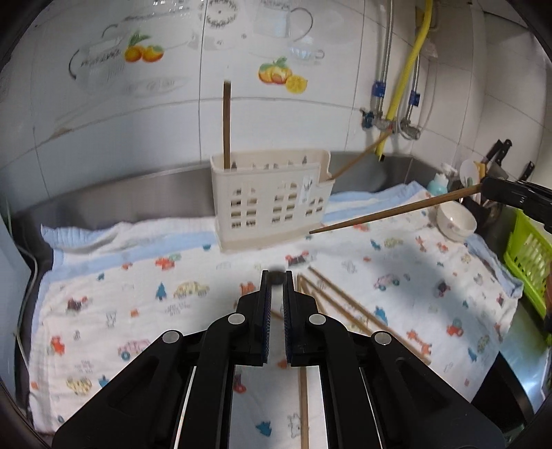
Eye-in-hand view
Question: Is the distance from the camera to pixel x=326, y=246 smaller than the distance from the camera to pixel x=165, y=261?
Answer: No.

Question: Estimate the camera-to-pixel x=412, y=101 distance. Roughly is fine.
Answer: 16 inches.

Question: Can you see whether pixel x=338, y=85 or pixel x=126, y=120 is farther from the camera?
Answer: Pixel x=338, y=85.

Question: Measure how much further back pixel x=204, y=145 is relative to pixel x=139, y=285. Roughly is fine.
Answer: 3 inches.

